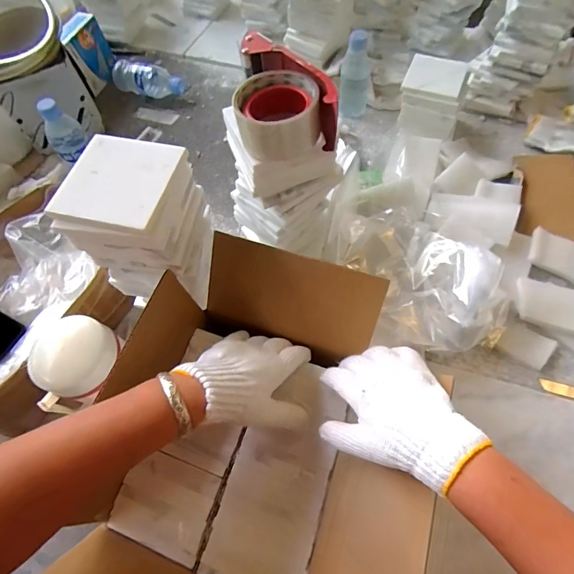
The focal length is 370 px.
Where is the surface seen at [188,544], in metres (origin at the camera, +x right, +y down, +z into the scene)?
(-0.098, 0.256, 0.371)

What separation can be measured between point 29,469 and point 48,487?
0.02 m

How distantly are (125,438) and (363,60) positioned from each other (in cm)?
74.2

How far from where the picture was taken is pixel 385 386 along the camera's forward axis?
329mm

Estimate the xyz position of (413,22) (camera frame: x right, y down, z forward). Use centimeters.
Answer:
(28.5, -59.5, 83.8)

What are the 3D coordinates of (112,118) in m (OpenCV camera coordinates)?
(-0.379, -0.366, 0.808)

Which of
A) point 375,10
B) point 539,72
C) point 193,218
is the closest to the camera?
point 193,218

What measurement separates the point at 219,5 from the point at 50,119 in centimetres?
55.7

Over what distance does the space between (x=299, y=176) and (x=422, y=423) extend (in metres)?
0.28

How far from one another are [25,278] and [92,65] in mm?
521

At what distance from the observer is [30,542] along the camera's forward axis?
0.25 metres

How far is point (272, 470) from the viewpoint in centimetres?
40.5

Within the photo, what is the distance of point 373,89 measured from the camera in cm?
76.6

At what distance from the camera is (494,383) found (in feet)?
1.71

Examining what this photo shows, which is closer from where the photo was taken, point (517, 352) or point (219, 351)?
point (219, 351)

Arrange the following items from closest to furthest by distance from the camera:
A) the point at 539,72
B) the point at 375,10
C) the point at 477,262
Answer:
the point at 477,262 < the point at 539,72 < the point at 375,10

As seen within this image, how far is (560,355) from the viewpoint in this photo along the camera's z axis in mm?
541

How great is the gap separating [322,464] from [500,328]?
33.3 cm

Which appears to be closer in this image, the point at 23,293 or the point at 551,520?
the point at 551,520

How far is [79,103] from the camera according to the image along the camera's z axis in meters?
0.72

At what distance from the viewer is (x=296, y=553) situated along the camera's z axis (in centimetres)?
36.7

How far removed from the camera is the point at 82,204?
342 mm

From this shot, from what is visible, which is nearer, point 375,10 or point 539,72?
point 539,72
